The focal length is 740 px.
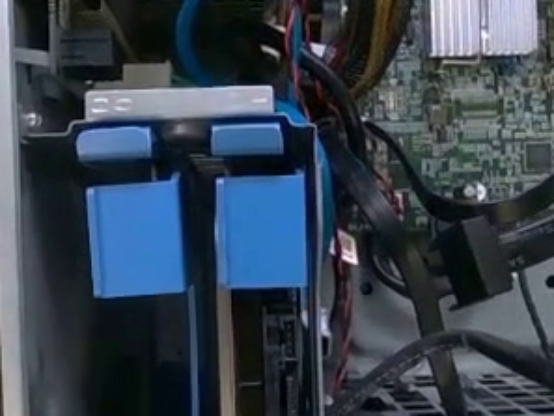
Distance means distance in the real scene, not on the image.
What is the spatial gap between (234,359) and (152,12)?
14.4 cm

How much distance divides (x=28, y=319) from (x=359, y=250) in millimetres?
174

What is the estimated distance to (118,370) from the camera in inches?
10.35

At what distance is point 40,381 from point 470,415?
0.456 feet

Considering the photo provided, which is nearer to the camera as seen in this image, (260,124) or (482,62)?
(260,124)

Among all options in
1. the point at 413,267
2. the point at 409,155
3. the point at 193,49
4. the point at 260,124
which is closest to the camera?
the point at 260,124

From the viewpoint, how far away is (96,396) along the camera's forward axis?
0.773 ft

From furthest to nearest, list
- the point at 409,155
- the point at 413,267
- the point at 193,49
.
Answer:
the point at 409,155, the point at 193,49, the point at 413,267

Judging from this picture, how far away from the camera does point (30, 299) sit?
0.17m

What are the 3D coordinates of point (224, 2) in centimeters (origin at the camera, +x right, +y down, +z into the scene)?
(-1.8, -6.8, 24.8)

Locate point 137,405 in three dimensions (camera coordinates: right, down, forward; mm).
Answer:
(-56, 80, 290)

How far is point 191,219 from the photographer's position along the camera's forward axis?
0.593 ft

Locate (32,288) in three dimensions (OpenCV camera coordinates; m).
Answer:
(-0.059, 0.020, 0.176)

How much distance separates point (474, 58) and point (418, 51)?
23mm

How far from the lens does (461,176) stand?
31.2 cm

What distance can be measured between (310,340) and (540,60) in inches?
7.68

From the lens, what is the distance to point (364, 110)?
310 millimetres

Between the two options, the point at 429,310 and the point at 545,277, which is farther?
the point at 545,277

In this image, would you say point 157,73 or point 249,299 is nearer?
point 249,299

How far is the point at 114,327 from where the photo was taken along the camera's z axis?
0.26 m

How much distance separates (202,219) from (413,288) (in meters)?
0.07

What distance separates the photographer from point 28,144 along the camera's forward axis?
0.17 m

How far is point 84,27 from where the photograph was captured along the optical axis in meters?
0.20
